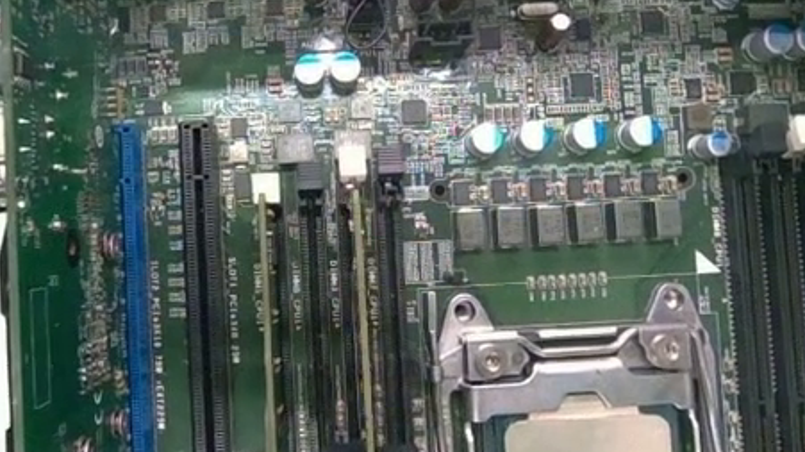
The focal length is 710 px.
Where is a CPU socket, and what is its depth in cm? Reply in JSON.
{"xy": [588, 451], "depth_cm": 17.9}
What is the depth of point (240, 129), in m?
0.189
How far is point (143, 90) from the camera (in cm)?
19.1
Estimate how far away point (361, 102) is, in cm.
18.9
